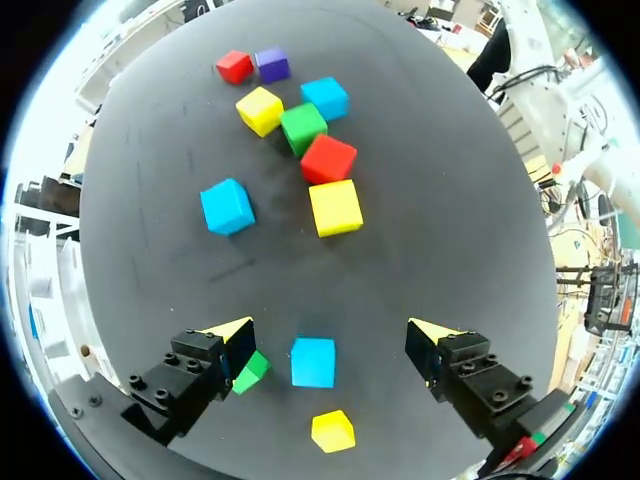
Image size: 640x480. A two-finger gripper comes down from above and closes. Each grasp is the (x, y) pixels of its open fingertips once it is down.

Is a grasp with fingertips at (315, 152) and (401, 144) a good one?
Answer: No

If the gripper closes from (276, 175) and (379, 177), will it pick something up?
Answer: Yes

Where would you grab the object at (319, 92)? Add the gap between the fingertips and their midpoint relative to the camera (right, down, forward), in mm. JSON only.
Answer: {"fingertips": [[276, 155], [363, 151]], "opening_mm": 73, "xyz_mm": [-8, -77, 162]}

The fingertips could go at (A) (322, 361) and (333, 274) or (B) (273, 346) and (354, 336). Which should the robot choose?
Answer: B

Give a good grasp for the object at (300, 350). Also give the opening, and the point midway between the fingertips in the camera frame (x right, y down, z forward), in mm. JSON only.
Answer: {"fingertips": [[281, 354], [347, 357]], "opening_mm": 53, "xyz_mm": [-12, 89, 150]}

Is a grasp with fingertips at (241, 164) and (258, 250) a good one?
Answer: Yes

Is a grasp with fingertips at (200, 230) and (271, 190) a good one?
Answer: Yes

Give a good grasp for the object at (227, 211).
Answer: [[199, 222], [273, 199]]

